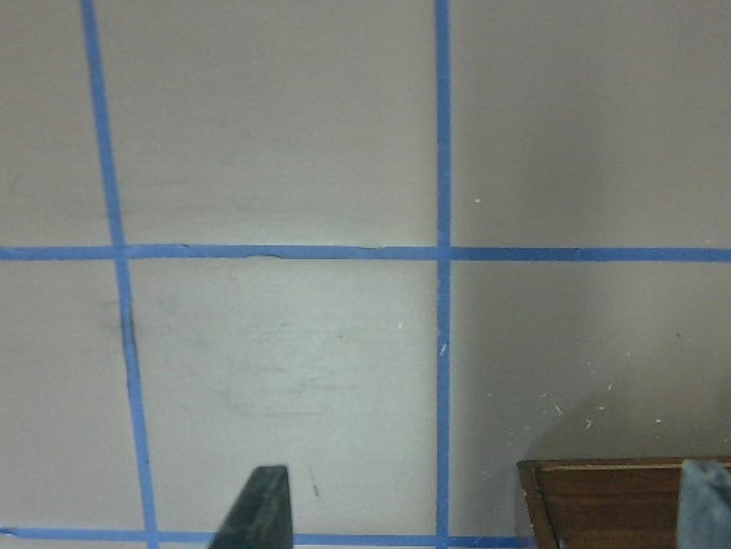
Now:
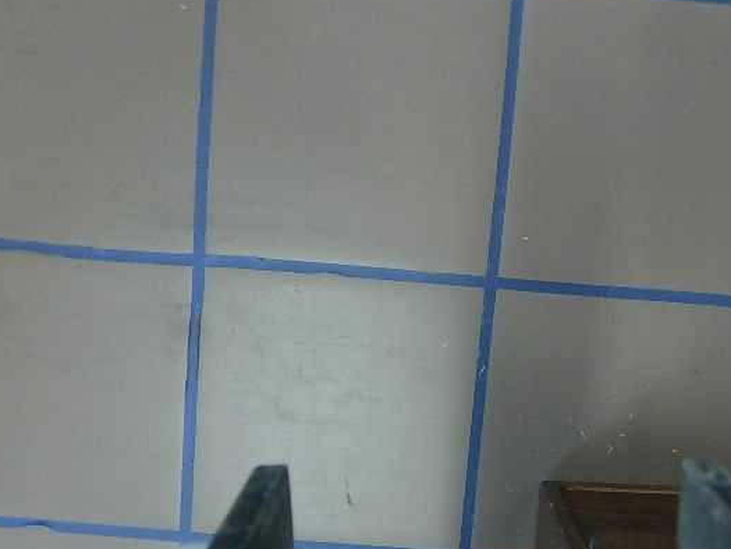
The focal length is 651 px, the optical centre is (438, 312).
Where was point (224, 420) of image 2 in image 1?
[173, 419]
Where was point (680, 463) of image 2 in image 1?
[664, 432]
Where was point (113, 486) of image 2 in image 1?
[69, 493]
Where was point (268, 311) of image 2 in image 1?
[203, 303]
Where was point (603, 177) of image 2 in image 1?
[565, 124]
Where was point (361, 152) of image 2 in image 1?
[284, 116]
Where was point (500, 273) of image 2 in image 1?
[453, 243]
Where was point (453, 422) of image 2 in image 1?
[416, 406]
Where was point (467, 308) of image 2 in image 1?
[420, 284]
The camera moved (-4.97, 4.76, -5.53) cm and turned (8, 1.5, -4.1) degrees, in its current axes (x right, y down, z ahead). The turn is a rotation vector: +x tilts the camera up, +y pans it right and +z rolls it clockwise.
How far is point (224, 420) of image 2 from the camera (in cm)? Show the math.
Same point in image 1: (173, 419)
Lens distortion: small
With the camera's turn undone = (173, 419) rotated by (-8, -1.5, 4.1) degrees = (133, 496)
Parallax in x = 133 - 224 = -91 px
Pixels from centre = 133 - 438 = -305 px
Depth = (focal length × move right - pixels from centre × move ahead) / parallax = (651 × (-4.97) - (-305) × (-5.53)) / (-91) = (-3235.47 - 1686.65) / (-91) = -4922.12 / (-91) = 54.1 cm
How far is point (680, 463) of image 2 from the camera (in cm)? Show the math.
Same point in image 1: (664, 432)
Lens distortion: small
With the camera's turn undone = (664, 432) rotated by (-8, -1.5, 4.1) degrees = (641, 544)
Parallax in y = 544 - 463 = 81 px
Pixels from centre = 544 - 312 = 232 px
Depth = (focal length × move down - pixels from centre × move ahead) / parallax = (651 × 4.76 - 232 × (-5.53)) / 81 = (3098.76 - (-1282.96)) / 81 = 4381.72 / 81 = 54.1 cm
